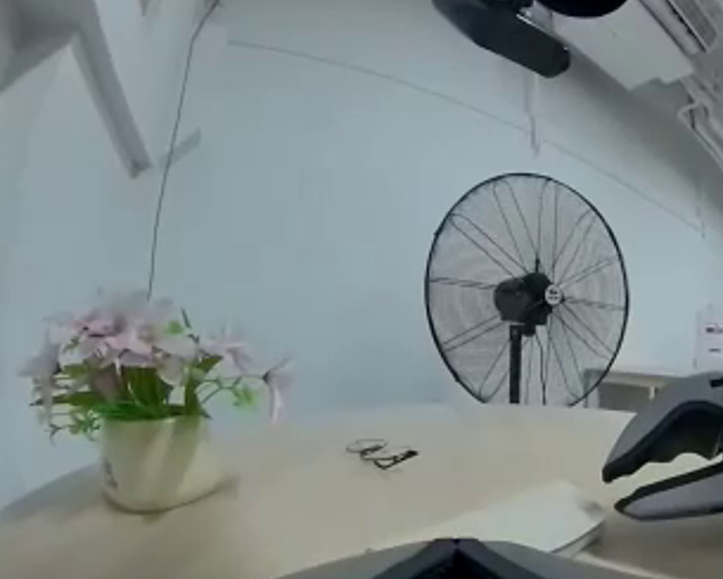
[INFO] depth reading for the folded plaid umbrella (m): not in the image
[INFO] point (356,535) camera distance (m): 0.23
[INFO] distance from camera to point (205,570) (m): 0.19
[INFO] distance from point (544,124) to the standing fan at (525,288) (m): 1.40
